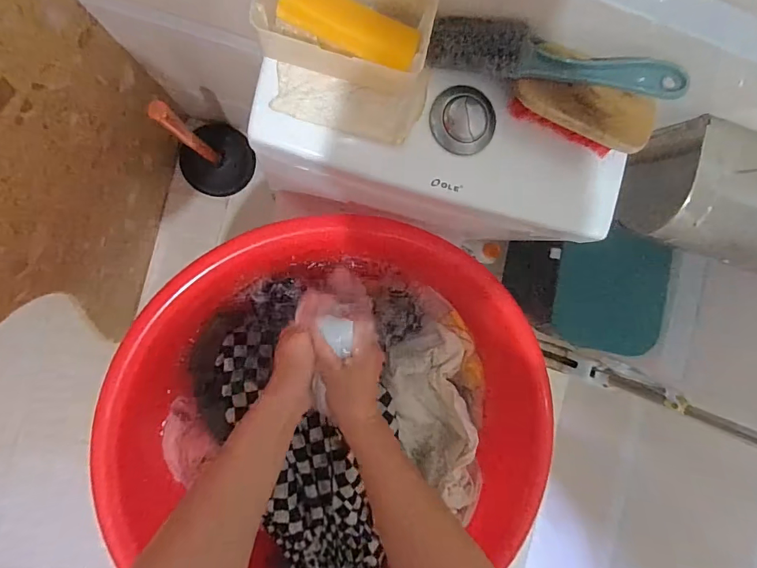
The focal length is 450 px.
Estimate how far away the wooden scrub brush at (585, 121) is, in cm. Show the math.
Opposite edges: (513, 95), (654, 130)
Actual size across the view ~ 12.5 cm
Size in the image = sqrt((654 - 513)**2 + (130 - 95)**2) = 145 px
Distance = focal length * actual size / size in the image = 450 * 12.5 / 145 = 38.8 cm
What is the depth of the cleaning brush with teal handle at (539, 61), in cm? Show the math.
Opposite edges: (429, 41), (684, 70)
Actual size across the view ~ 20.1 cm
Size in the image = sqrt((684 - 429)**2 + (70 - 41)**2) = 257 px
Distance = focal length * actual size / size in the image = 450 * 20.1 / 257 = 35.2 cm
